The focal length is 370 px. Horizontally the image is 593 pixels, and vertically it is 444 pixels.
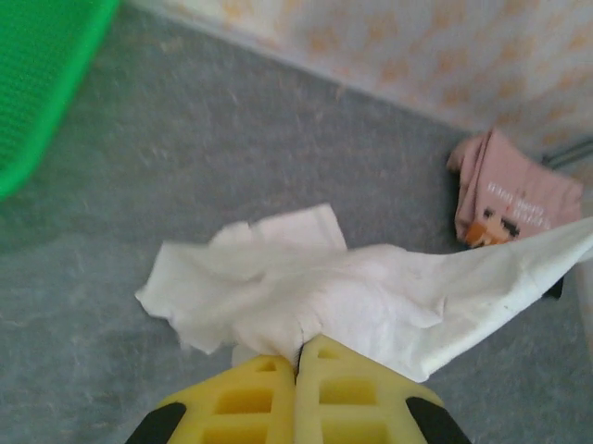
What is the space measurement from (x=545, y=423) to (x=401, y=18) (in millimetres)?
676

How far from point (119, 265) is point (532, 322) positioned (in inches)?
26.58

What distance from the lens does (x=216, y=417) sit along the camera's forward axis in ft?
0.20

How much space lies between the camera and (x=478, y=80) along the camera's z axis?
2.098 ft

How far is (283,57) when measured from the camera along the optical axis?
23.02 inches

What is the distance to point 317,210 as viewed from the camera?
524 mm

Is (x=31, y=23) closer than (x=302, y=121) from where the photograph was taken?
Yes

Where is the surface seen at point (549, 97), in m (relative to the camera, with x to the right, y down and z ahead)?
(0.479, -0.233, 0.670)

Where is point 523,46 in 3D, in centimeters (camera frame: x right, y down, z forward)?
(36.5, -27.9, 57.0)

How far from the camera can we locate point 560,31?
0.54 m

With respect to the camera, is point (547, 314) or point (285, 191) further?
point (547, 314)

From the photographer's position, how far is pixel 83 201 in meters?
0.41

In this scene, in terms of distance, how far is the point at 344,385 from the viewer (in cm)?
7.1

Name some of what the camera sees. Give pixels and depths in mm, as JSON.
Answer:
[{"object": "cloth", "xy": [514, 199], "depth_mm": 619}]

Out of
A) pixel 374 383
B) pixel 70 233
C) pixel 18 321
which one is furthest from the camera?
pixel 70 233

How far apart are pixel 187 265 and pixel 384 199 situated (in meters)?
0.32

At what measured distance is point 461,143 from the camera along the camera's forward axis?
654 mm

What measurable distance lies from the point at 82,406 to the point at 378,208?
0.45 meters
